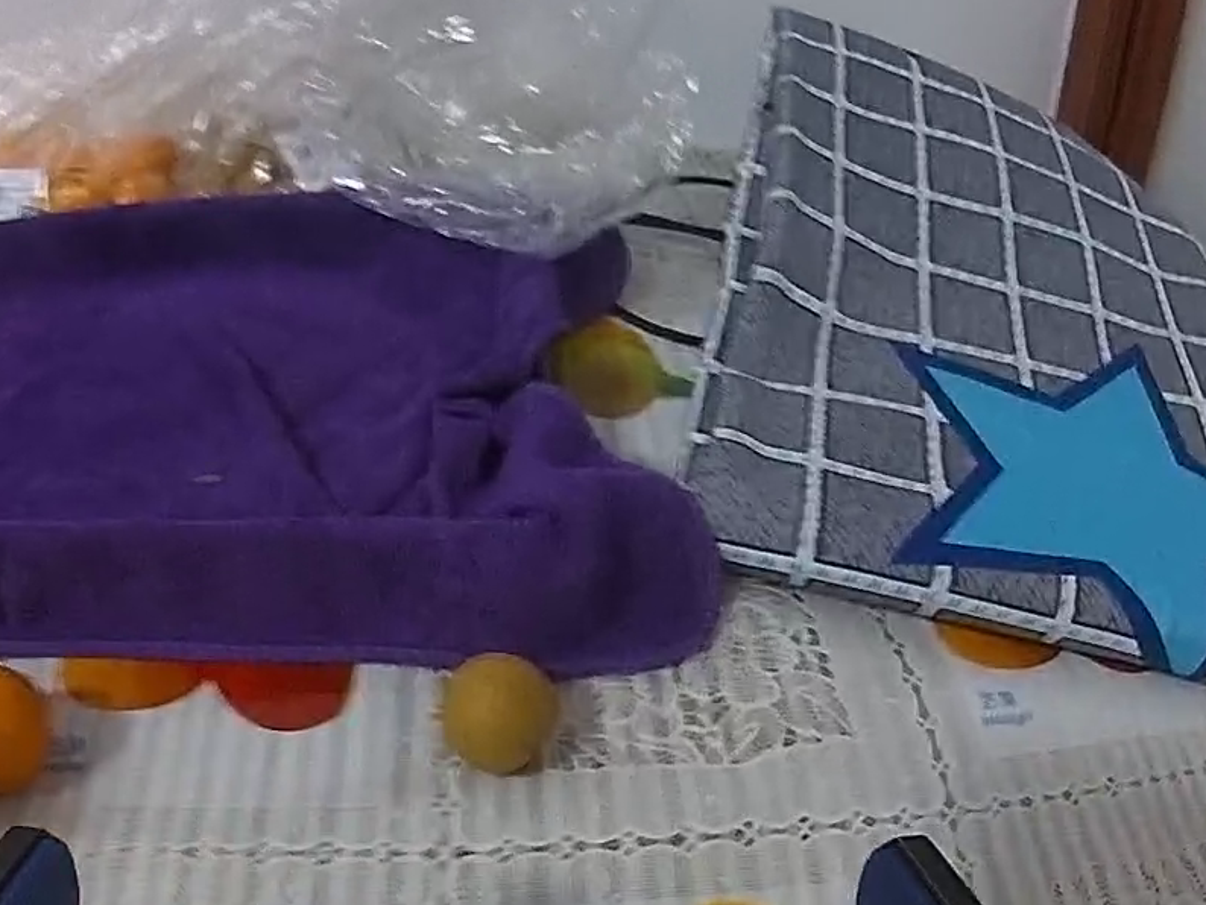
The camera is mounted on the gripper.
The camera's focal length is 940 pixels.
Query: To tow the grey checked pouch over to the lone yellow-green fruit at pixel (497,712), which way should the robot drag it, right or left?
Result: left
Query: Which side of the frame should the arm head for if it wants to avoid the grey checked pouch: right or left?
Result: left
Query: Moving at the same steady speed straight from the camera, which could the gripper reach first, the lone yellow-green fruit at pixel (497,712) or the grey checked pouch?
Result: the lone yellow-green fruit
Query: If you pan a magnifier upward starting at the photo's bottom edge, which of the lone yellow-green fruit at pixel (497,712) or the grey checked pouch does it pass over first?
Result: the lone yellow-green fruit
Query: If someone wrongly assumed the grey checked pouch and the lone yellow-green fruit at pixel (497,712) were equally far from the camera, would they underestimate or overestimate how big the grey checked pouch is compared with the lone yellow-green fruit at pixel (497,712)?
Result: underestimate
